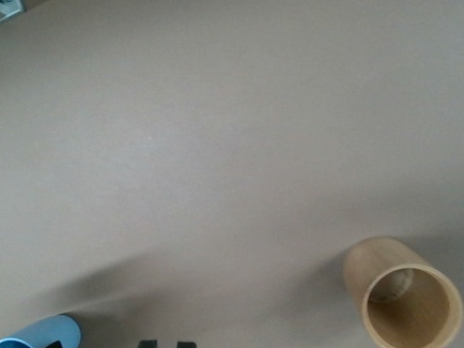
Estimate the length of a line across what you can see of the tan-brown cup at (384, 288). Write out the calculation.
Physical size ≈ 13.5 cm
Endpoints: (345, 259), (451, 339)
Size in the image = √((451 - 345)² + (339 - 259)²) = 133 px
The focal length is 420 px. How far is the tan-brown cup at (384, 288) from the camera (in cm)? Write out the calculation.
Depth = focal length · physical size / size in the image = 420 · 13.5 / 133 = 42.6 cm
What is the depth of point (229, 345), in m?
0.532
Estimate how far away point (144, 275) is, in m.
0.540
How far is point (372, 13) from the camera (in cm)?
43.3
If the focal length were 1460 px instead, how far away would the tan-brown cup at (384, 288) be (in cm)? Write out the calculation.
Depth = focal length · physical size / size in the image = 1460 · 13.5 / 133 = 148.2 cm
